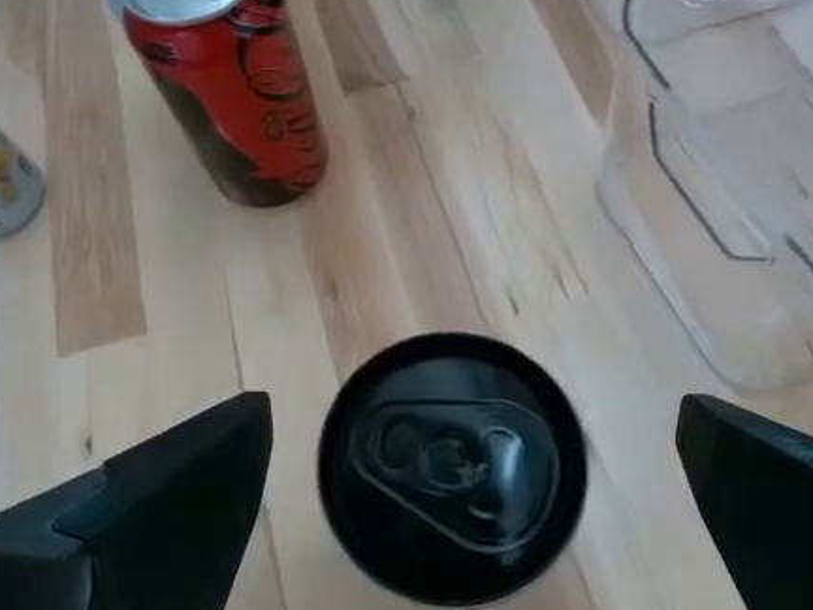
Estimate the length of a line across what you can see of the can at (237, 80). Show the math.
Actual size ~ 6.0 cm
Edge pixels: (167, 100), (301, 62)
Size in pixels = sqrt((301 - 167)**2 + (100 - 62)**2) = 139 px
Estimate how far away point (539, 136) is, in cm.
34.5
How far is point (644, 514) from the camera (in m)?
0.26
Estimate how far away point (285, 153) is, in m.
0.30
